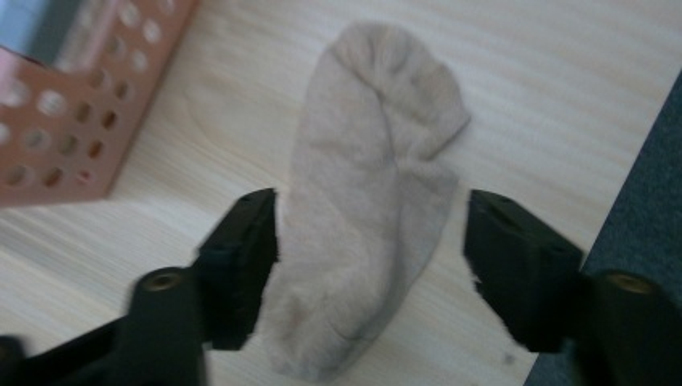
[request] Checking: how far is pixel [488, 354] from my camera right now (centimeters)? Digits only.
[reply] 16.7
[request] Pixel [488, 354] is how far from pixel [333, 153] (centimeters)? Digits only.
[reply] 12.2
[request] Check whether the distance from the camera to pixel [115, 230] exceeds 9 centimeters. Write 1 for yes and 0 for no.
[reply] 1
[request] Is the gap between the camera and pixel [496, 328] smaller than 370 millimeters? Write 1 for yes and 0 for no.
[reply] 1
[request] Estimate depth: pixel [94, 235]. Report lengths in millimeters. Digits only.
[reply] 185
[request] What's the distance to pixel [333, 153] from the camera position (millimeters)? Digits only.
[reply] 174
